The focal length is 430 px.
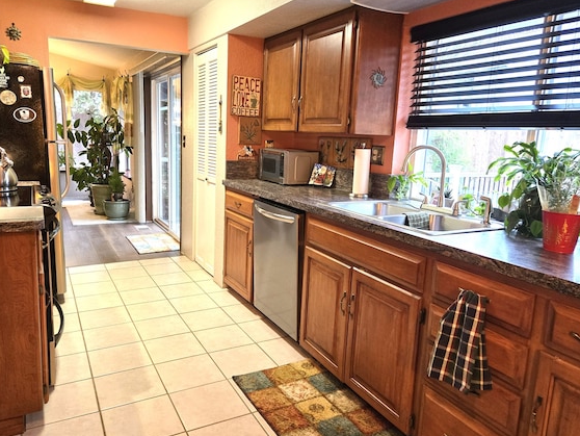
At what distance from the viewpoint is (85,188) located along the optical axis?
22.7 feet

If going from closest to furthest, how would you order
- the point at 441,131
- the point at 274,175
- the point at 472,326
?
the point at 472,326 → the point at 441,131 → the point at 274,175

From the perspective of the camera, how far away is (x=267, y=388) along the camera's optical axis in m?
2.26

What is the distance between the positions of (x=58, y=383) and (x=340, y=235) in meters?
1.64

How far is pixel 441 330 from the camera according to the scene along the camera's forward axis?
62.5 inches

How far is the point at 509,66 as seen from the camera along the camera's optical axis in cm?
213

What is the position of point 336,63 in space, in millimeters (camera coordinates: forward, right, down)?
(2699, 291, -971)

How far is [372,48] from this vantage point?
256 cm

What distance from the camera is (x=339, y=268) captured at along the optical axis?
2.22 meters

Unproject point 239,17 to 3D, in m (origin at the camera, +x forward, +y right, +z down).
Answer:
(3.11, -0.37, -1.47)

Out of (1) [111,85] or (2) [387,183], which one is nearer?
(2) [387,183]

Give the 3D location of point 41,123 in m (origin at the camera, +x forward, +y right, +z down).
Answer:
(3.05, -1.79, -0.68)

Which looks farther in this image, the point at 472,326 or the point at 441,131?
the point at 441,131

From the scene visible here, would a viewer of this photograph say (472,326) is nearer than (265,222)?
Yes

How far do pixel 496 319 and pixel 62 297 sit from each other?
313cm

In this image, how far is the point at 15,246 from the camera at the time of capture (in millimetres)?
1760

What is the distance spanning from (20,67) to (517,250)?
10.7 ft

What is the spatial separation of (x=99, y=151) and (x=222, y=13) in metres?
3.99

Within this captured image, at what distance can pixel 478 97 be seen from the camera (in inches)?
90.4

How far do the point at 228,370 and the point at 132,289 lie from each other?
1.56 m

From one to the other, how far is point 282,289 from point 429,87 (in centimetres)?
153

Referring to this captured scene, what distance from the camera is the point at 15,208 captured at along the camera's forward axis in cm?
189

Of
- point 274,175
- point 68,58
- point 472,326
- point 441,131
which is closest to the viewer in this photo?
point 472,326
